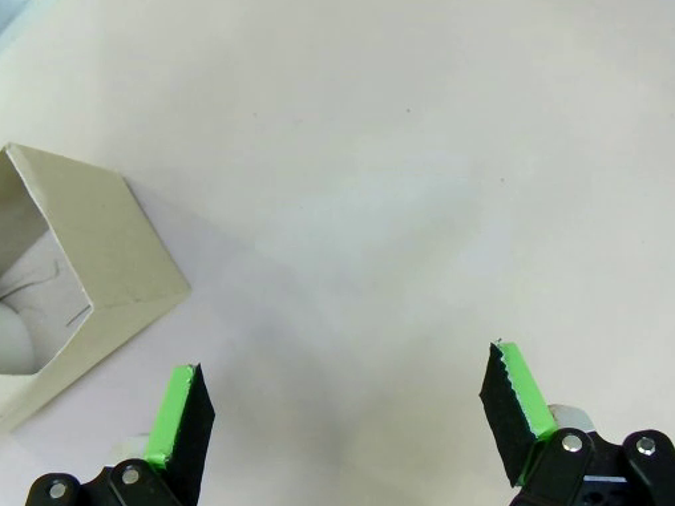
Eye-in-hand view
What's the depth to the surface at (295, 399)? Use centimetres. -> 24.0
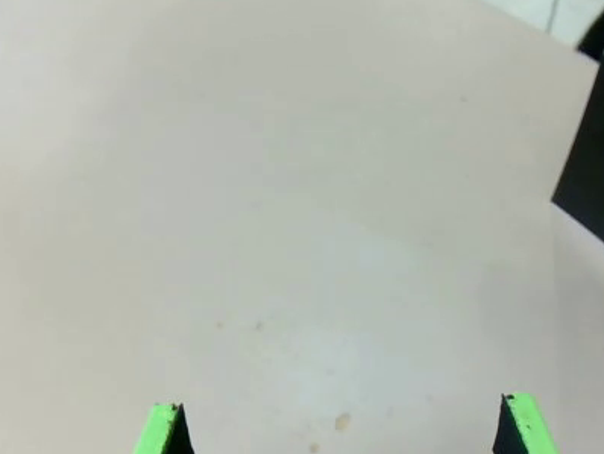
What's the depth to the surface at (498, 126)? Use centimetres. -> 36.1
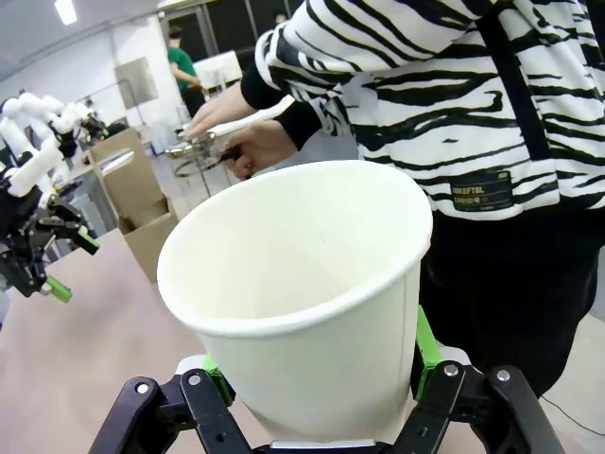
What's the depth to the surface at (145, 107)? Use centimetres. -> 543.9
